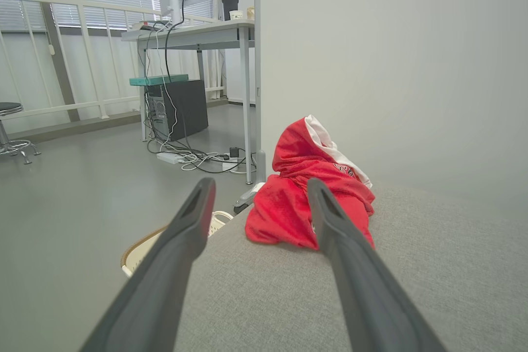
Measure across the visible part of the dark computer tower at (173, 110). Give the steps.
Physical span ≈ 50.0 cm
Opposite edges: (150, 114), (206, 106)
Span in the image = √((206 - 150)² + (114 - 106)²) = 57 px
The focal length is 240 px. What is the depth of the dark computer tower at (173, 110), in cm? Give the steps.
Distance from the camera = focal length × physical span / span in the image = 240 × 50.0 / 57 = 210.5 cm
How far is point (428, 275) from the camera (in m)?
0.271
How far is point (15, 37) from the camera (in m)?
1.808
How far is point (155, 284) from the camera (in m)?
0.061
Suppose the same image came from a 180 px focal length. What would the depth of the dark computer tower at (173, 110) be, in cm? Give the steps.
Distance from the camera = focal length × physical span / span in the image = 180 × 50.0 / 57 = 157.9 cm
